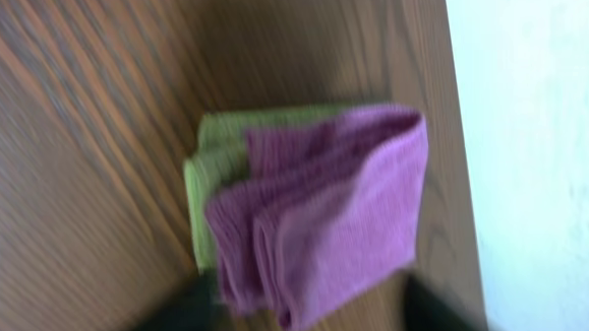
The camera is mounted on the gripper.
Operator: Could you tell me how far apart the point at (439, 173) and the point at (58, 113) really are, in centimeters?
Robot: 39.1
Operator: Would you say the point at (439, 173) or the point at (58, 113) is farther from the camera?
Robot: point at (439, 173)
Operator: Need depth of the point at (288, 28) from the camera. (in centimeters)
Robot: 23.3
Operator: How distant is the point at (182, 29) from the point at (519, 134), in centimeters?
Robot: 40.3
